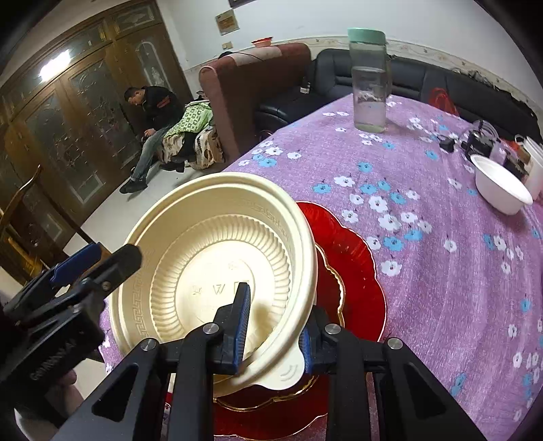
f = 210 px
(1) Does the photo show a red plate?
Solution: yes
